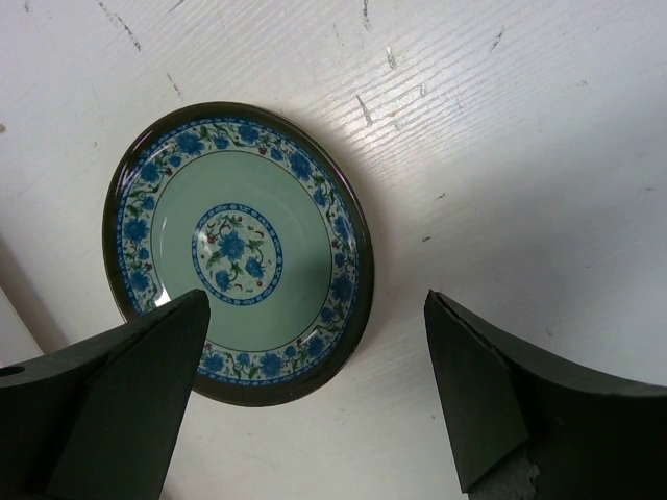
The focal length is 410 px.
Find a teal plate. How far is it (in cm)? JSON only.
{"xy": [230, 205], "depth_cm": 20.7}
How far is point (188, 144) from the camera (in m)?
0.201
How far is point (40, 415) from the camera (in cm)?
6.4
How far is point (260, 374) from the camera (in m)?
0.216
